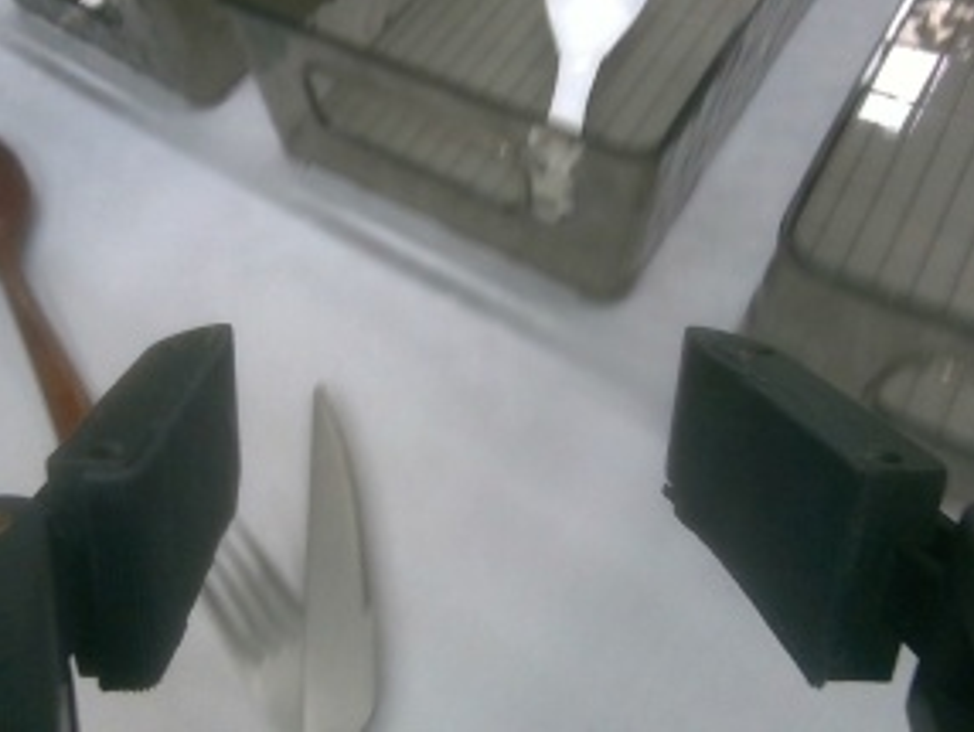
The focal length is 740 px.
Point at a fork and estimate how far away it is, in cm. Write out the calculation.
Pixel: (253, 604)
Endpoints: (231, 645), (300, 609)
Size in the image = √((300 - 231)² + (645 - 609)²) = 78 px
Actual size ≈ 2.3 cm
Distance = focal length · actual size / size in the image = 740 · 2.3 / 78 = 21.8 cm
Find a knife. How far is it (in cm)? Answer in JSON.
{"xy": [342, 634], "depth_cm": 20.3}
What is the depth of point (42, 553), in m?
0.06
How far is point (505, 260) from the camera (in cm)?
26.2
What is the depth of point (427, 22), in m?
0.32
